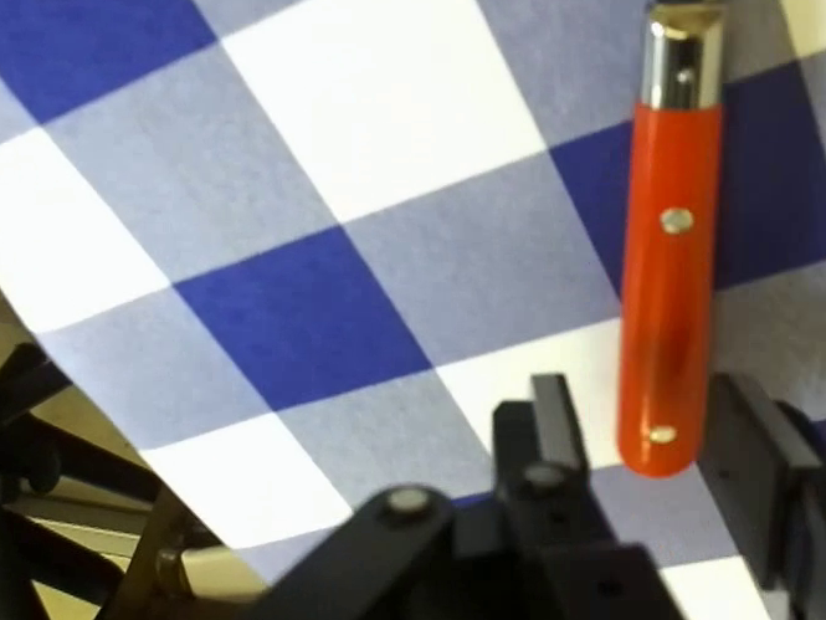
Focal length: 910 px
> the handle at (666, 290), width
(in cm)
Roughly 1.6 cm
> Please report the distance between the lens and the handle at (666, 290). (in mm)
Roughly 164 mm
